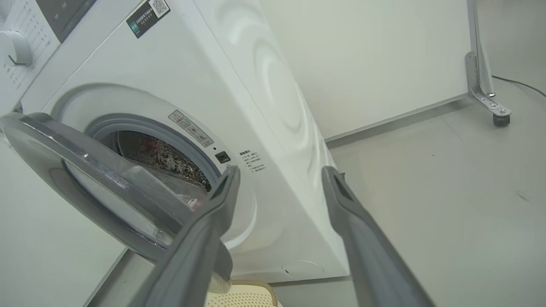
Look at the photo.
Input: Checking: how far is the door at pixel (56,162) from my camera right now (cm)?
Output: It's 41.3 cm away.
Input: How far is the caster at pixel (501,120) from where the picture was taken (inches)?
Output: Close to 26.2 in.
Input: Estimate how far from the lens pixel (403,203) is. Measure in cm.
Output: Maybe 65.1 cm.
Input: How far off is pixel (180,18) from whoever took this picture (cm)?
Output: Somewhere near 24.3 cm.
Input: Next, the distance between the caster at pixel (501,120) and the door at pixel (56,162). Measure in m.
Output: They're about 1.231 m apart.
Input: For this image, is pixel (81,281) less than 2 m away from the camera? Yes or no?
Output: yes
